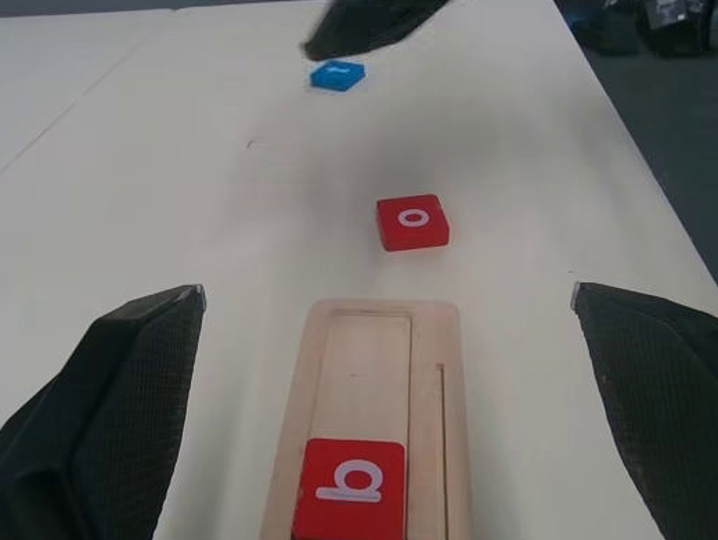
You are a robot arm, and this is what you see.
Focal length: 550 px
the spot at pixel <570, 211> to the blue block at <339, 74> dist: 21.1 centimeters
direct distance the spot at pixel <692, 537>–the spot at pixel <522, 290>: 16.2 centimeters
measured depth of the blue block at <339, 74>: 39.9 centimeters
